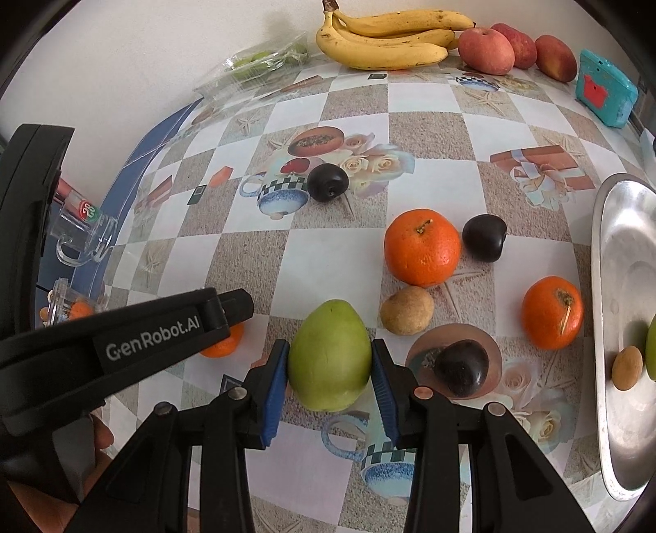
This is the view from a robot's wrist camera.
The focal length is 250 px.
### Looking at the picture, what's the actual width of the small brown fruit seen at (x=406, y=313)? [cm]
2.6 centimetres

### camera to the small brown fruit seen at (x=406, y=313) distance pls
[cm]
10.9 centimetres

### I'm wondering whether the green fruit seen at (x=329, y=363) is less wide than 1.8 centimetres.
no

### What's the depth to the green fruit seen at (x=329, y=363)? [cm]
9.6 centimetres

